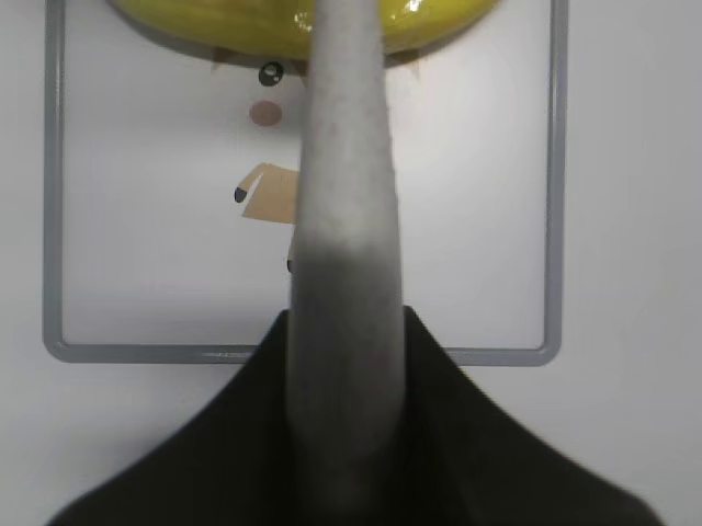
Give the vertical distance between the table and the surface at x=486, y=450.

It's 17 cm up.

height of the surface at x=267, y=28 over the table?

Its height is 3 cm.

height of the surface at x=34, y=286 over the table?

Its height is 0 cm.

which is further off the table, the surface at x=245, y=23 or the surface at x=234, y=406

The surface at x=234, y=406 is higher.

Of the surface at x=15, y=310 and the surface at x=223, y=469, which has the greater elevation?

The surface at x=223, y=469 is higher.

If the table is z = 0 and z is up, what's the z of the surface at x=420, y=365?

It's 15 cm up.

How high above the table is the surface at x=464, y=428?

Its height is 17 cm.

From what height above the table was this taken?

It's 24 cm up.

